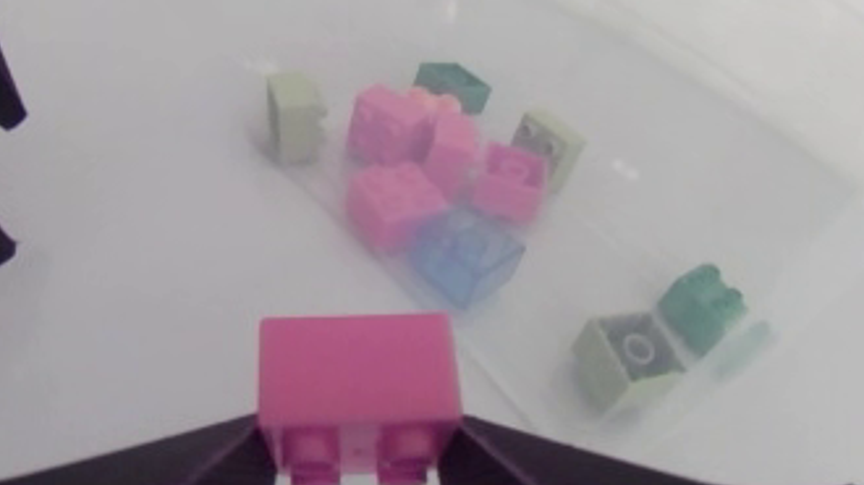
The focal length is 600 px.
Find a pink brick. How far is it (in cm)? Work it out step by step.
Pixel: (357, 389)
Edge pixels: (260, 405), (458, 401)
Apparent span = √((458 - 260)² + (405 - 401)²) = 198 px
True span ≈ 3.1 cm
Distance = focal length · true span / apparent span = 600 · 3.1 / 198 = 9.4 cm
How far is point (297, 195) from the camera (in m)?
0.265
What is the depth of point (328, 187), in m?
0.268
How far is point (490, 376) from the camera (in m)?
0.210
